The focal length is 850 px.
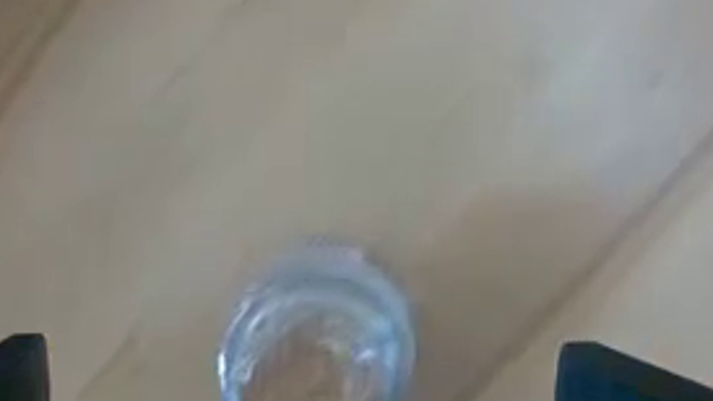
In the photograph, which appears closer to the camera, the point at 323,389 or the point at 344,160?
the point at 323,389

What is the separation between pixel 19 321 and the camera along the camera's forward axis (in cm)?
22.8

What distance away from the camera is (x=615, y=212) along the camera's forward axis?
0.219 meters

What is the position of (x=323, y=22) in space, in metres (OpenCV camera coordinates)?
(-0.009, -0.045, 0.218)

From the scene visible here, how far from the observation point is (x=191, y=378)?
0.745ft

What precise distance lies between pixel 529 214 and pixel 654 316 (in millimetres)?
39

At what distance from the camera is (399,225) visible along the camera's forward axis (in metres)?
0.221

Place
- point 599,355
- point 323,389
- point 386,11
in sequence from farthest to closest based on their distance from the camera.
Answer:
point 386,11 > point 323,389 > point 599,355

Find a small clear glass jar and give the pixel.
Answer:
(316, 355)

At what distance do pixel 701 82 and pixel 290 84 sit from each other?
0.324ft

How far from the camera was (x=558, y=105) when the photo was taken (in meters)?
0.218

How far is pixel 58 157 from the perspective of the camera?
0.223m

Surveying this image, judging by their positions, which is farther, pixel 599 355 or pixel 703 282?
pixel 703 282

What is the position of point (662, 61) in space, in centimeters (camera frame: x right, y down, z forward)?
(7.2, -3.3, 21.6)

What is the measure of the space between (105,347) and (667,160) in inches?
6.03

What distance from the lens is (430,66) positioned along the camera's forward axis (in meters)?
0.218

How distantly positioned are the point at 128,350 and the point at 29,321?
0.030m

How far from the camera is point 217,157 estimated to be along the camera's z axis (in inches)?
8.73
